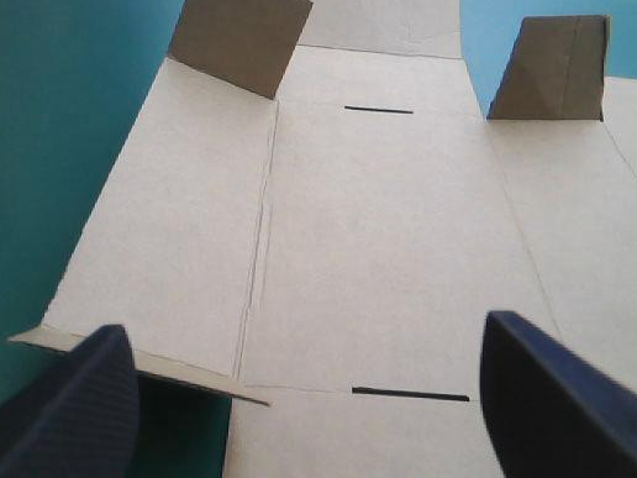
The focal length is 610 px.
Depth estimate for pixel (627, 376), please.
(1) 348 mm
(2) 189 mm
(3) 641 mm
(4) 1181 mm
(1) 348 mm
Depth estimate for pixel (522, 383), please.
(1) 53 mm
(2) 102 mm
(2) 102 mm
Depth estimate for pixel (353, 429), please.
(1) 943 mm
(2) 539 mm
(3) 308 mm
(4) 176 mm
(3) 308 mm
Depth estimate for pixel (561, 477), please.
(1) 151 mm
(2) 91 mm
(2) 91 mm
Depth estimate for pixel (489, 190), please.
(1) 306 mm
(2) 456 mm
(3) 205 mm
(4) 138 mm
(2) 456 mm
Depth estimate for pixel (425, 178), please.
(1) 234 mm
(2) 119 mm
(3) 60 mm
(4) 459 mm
(4) 459 mm
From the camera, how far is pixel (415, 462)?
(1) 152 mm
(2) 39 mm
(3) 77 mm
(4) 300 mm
(4) 300 mm
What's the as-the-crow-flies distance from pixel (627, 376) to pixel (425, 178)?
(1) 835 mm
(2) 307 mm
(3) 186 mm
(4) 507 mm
(3) 186 mm
